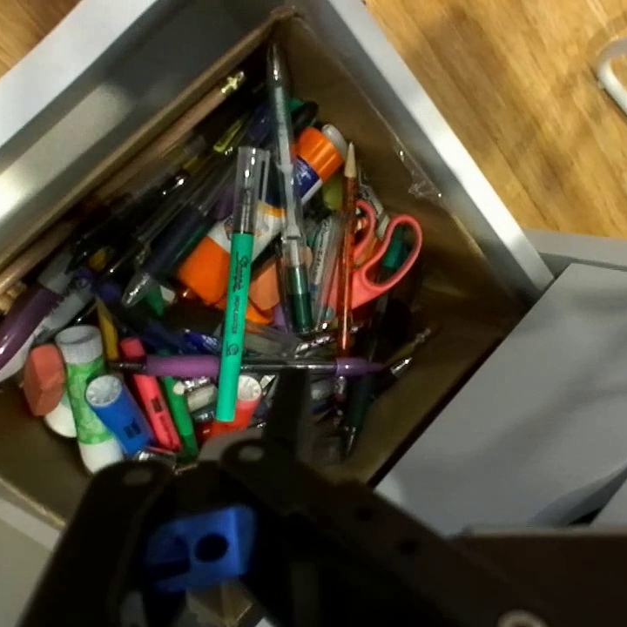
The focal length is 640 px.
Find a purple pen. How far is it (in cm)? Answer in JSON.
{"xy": [182, 367], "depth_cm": 30.4}
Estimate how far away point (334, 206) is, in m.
0.345
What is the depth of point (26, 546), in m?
0.359
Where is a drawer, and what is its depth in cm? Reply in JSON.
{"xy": [163, 62], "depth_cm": 35.2}
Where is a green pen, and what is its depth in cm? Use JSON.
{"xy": [252, 158], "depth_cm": 30.2}
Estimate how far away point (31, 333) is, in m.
0.293
